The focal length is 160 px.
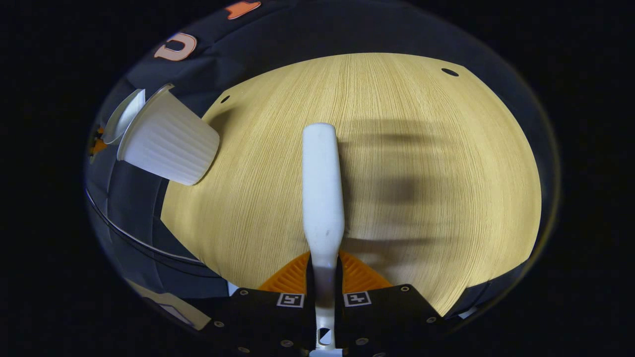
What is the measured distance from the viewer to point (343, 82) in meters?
0.218

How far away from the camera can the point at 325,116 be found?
20.3 centimetres

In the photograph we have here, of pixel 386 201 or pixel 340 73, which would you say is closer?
pixel 386 201

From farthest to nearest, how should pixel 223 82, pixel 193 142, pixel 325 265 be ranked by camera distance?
pixel 223 82 → pixel 193 142 → pixel 325 265

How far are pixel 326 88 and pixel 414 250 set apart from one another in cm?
28.5

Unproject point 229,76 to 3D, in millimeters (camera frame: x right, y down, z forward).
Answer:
(-323, -440, 384)

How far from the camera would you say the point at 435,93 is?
0.154 metres

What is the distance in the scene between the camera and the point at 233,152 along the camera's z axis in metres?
0.244

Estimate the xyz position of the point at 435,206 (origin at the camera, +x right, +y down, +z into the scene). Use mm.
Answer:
(116, 26, 124)

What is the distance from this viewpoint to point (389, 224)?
0.445 ft

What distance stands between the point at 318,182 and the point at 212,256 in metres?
0.239

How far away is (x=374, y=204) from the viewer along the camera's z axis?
147 millimetres

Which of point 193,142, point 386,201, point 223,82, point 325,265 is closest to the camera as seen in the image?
point 325,265

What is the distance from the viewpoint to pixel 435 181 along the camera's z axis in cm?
13.0

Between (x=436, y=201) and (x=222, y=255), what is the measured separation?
290 millimetres

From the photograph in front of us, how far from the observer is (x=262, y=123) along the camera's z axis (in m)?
0.240

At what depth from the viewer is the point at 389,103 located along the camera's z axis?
17.5 cm

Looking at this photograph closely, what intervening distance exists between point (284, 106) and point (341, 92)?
99 mm

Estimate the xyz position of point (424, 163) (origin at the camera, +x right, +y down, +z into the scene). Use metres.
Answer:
(0.112, -0.023, 0.140)

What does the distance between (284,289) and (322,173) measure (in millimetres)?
95

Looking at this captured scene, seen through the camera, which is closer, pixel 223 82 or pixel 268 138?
pixel 268 138

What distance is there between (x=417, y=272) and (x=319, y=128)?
0.180 m

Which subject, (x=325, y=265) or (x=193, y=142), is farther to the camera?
(x=193, y=142)
